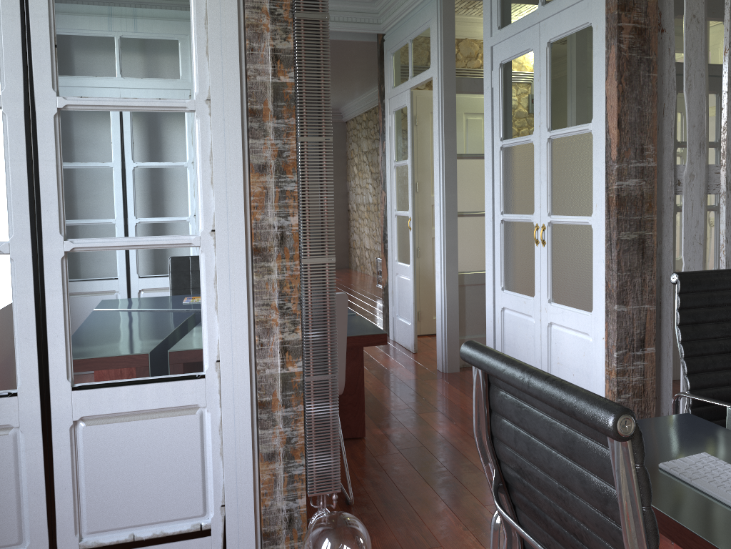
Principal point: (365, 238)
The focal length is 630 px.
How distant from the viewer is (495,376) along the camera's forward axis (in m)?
1.03

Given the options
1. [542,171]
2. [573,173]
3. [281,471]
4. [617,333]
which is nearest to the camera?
[281,471]

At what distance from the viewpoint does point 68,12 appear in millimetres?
1906

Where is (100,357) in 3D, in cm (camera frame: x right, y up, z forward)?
(-83, -37, 198)

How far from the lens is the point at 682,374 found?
8.22 ft

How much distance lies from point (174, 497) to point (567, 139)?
234 centimetres

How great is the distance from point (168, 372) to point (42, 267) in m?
0.50

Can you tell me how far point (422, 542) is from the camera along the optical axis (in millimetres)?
2372

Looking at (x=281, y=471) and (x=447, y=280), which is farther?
(x=447, y=280)

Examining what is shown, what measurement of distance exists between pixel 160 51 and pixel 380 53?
13.6 ft

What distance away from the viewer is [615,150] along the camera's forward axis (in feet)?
7.62

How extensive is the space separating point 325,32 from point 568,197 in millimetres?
1611

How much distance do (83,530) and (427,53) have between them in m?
3.87

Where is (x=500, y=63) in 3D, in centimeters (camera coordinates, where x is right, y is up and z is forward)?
(78, 102, 369)

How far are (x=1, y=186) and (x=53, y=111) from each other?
0.27 m

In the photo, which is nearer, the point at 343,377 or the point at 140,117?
the point at 140,117

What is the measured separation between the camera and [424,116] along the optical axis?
19.1ft

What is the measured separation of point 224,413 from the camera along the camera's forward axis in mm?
2071

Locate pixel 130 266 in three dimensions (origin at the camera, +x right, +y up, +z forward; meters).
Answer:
(-0.74, -0.09, 1.99)

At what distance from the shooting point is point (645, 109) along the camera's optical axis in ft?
7.68

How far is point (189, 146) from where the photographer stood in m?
2.02

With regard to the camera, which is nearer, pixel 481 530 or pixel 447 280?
pixel 481 530

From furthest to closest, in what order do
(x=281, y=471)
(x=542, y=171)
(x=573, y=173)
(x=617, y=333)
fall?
(x=542, y=171)
(x=573, y=173)
(x=617, y=333)
(x=281, y=471)
